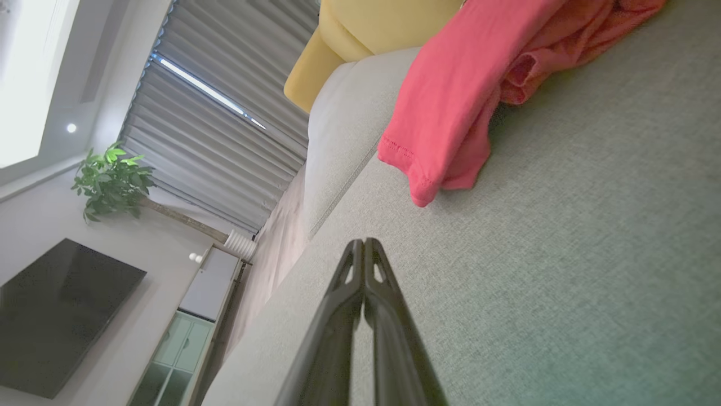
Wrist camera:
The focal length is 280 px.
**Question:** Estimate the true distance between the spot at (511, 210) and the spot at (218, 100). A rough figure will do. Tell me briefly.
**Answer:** Around 3.9 m, point to point.

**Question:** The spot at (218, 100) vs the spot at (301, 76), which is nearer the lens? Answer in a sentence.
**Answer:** That would be the spot at (301, 76).

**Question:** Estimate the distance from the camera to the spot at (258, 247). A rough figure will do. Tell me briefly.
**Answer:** Estimated at 3.4 m.

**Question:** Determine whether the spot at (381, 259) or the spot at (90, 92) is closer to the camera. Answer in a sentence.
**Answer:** It looks like the spot at (381, 259) is nearer.

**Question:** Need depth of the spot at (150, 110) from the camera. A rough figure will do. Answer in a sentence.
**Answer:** I'd estimate 3.3 m.

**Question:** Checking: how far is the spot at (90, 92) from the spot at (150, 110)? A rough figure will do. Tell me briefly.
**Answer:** 0.6 m or so.

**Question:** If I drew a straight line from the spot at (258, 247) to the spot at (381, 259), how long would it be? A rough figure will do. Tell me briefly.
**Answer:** roughly 3.5 m

